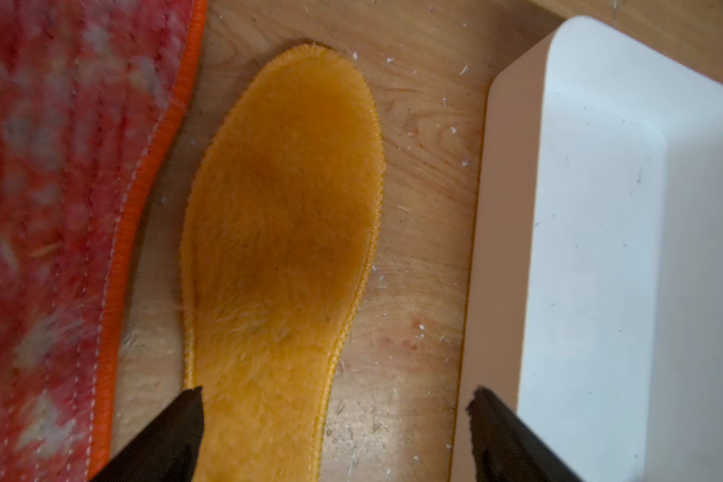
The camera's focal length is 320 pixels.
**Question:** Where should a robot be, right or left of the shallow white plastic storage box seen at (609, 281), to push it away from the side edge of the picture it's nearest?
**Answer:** Right.

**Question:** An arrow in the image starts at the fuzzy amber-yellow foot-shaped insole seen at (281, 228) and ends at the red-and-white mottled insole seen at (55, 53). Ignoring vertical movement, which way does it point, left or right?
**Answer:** Left.

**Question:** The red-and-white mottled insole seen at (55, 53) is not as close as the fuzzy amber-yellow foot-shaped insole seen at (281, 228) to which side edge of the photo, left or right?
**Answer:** Right.

